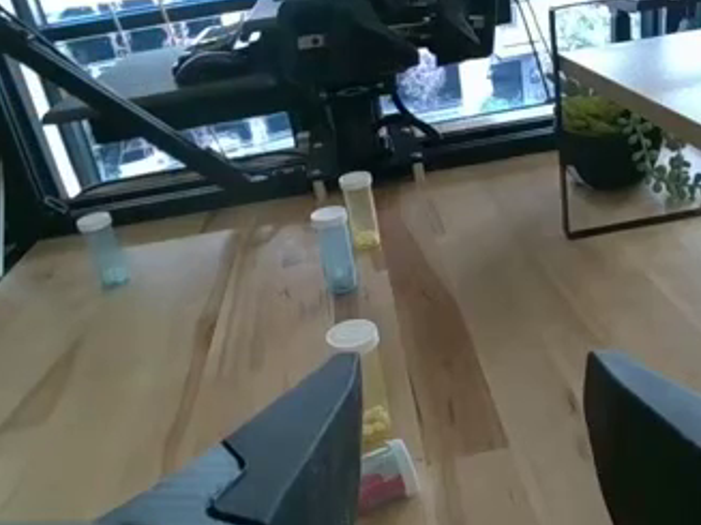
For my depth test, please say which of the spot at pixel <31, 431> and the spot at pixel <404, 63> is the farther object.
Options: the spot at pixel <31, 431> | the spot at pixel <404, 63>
the spot at pixel <404, 63>
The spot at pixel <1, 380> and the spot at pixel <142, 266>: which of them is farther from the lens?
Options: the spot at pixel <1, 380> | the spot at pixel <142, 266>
the spot at pixel <142, 266>
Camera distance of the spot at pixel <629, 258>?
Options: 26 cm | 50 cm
50 cm
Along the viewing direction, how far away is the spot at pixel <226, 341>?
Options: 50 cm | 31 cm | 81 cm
50 cm
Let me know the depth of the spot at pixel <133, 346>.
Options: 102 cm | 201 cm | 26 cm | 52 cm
52 cm
